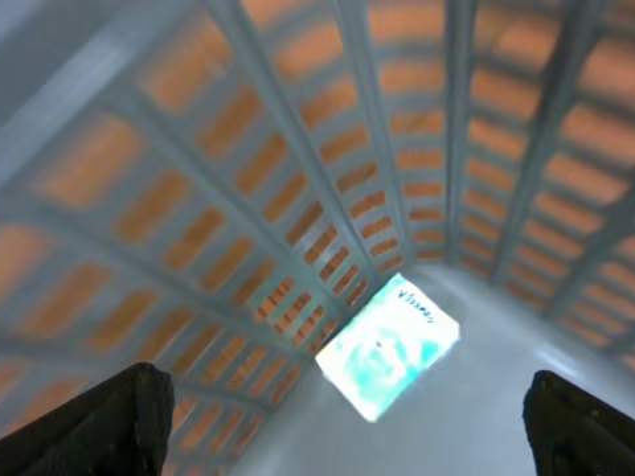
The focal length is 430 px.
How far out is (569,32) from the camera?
108 millimetres

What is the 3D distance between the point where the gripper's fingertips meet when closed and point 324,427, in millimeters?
193

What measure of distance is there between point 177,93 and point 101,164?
0.03 m

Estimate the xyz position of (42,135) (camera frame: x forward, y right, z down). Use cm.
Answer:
(10.3, -6.3, -2.4)

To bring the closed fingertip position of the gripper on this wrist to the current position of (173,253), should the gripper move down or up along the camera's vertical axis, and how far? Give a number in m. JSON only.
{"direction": "up", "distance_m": 0.029}

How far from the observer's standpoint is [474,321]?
0.27m

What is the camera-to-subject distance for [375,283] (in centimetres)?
27.8

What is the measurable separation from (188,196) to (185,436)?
133mm

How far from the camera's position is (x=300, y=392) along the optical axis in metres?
0.28

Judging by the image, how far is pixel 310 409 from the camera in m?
0.28

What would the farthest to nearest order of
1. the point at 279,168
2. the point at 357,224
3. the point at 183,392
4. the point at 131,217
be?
the point at 357,224, the point at 183,392, the point at 279,168, the point at 131,217

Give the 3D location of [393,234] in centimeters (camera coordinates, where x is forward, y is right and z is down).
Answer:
(24.4, 4.4, -0.2)

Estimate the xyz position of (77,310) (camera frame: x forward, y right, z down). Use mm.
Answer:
(133, -72, 22)

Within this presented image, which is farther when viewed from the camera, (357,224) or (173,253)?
(357,224)

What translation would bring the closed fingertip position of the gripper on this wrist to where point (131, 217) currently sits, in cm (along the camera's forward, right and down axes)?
(3.5, -6.0, -4.0)

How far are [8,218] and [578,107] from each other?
0.514ft

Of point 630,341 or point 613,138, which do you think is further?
point 630,341

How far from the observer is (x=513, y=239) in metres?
0.20

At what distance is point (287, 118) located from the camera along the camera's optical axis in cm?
15.3

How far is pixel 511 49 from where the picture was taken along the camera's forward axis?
125 millimetres

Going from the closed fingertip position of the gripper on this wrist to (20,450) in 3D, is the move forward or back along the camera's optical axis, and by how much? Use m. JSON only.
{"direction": "back", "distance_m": 0.034}

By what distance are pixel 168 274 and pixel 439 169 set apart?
4.86 inches

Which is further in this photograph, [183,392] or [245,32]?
[183,392]

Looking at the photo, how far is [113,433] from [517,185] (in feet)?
0.52

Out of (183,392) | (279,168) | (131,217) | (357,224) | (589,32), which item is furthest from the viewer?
(357,224)

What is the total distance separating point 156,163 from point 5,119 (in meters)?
0.04

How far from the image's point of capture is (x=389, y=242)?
0.823ft
